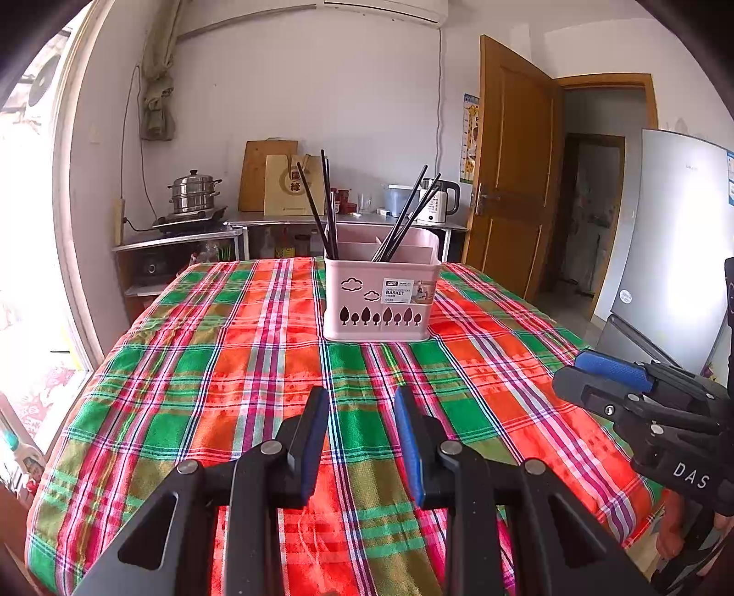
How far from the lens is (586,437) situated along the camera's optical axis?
0.22m

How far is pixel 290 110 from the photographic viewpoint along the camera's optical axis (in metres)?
1.29

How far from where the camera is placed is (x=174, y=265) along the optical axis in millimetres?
1222

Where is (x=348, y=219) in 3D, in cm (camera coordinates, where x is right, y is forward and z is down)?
(-7.5, 132.4, -49.9)

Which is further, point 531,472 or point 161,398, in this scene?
point 161,398

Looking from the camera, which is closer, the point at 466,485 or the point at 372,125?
the point at 466,485

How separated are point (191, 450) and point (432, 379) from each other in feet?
0.87

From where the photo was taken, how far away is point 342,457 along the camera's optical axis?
0.21 meters

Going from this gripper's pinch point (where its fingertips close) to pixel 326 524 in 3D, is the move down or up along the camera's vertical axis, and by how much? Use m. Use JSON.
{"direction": "down", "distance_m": 0.108}

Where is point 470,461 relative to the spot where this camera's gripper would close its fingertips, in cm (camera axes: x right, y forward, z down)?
(3.1, -6.0, 0.6)

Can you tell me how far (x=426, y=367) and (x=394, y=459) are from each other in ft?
0.47

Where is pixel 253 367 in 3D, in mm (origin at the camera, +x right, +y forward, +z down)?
(-127, 305, 54)

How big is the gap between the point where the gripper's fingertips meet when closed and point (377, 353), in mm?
223

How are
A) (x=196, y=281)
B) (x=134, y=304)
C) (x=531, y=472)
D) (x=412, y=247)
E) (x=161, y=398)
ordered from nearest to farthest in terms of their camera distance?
(x=531, y=472) → (x=161, y=398) → (x=412, y=247) → (x=196, y=281) → (x=134, y=304)

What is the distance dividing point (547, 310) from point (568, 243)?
1222 millimetres

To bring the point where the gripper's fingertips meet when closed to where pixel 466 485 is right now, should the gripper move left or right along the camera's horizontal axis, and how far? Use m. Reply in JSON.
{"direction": "right", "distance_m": 0.027}

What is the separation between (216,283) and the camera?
20.54 inches

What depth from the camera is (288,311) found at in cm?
43.2

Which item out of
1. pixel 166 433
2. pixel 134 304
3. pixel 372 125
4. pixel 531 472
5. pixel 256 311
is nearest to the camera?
pixel 531 472

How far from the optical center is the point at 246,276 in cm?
56.4

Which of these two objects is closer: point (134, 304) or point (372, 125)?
point (134, 304)

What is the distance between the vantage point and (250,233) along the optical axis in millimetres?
1211

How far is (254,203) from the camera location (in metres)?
1.45

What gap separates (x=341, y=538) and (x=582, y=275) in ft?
14.13

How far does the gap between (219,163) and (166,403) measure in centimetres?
164.2

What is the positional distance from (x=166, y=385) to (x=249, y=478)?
0.28m

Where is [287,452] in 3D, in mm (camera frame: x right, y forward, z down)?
(-23, 78, 40)
